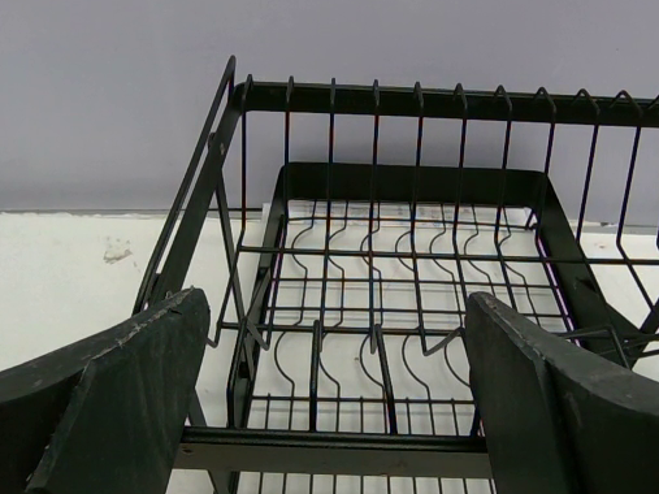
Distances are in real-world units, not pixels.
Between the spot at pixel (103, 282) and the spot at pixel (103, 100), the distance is 17 centimetres.
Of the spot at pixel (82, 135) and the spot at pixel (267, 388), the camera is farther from the spot at pixel (82, 135).
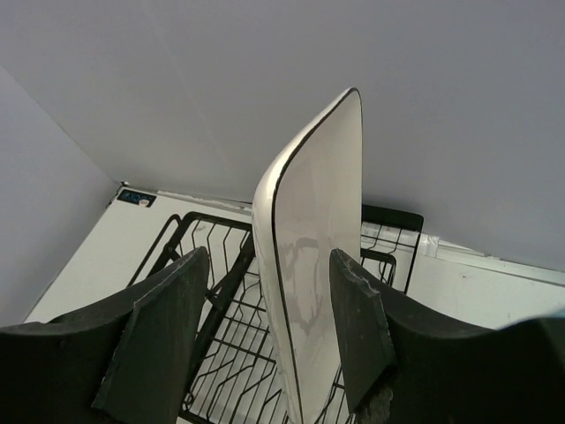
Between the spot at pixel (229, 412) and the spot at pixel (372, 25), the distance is 55 centimetres.
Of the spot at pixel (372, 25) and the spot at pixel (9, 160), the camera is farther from the spot at pixel (9, 160).
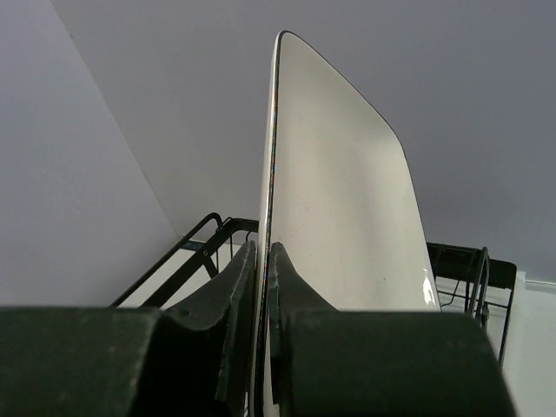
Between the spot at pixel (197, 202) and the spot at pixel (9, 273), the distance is 39 centimetres.
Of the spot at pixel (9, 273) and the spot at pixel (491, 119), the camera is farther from the spot at pixel (9, 273).
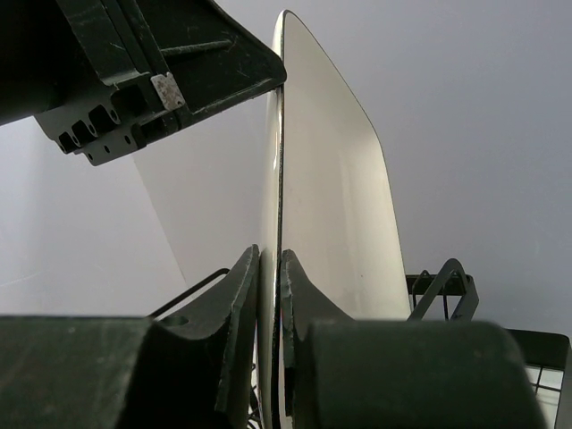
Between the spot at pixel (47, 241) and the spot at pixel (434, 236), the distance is 72 centimetres.
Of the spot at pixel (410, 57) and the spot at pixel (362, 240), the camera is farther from the spot at pixel (410, 57).
